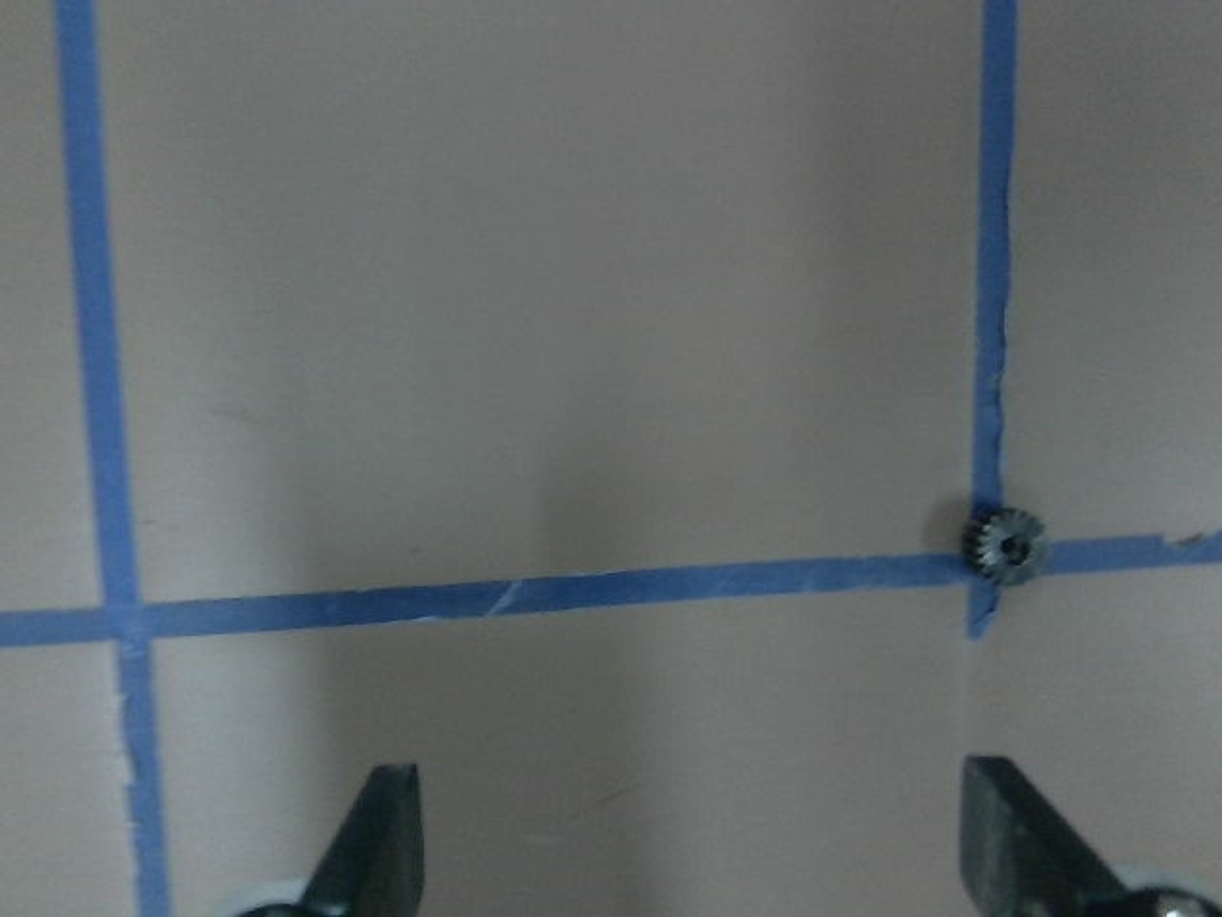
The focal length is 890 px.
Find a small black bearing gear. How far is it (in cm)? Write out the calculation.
Position in the image: (1003, 539)
Endpoints: (963, 547), (1047, 547)
Apparent size = 1047 - 963 = 84 px
Physical size ≈ 2.6 cm
Depth = focal length × physical size / apparent size = 890 × 2.6 / 84 = 27.5 cm
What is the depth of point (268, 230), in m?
0.237
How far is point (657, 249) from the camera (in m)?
0.245
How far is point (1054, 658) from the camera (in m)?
0.266
